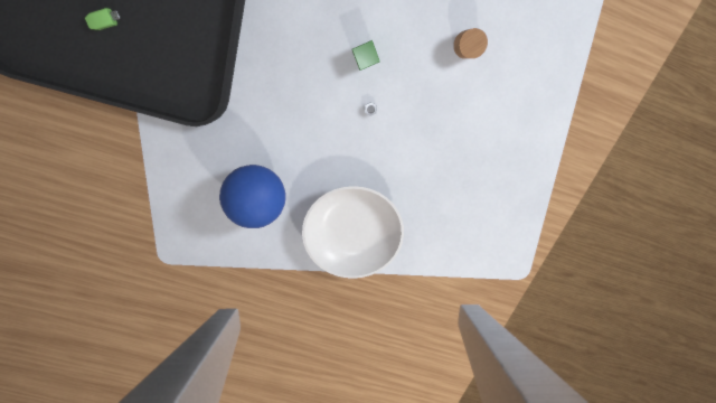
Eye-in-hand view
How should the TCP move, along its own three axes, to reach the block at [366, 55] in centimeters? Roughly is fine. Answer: 2 centimetres right, 9 centimetres up and 28 centimetres forward from the fingertips.
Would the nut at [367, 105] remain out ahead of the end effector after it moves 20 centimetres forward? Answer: Yes.
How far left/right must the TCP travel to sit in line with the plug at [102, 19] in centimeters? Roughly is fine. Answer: Something like 24 centimetres left.
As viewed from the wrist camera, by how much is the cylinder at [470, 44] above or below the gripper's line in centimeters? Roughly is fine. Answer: Move 10 centimetres up.
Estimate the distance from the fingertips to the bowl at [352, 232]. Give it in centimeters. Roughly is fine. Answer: Roughly 32 centimetres.
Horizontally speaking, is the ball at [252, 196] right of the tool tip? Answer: No.
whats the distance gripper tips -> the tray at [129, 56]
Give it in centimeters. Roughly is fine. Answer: 38 centimetres.
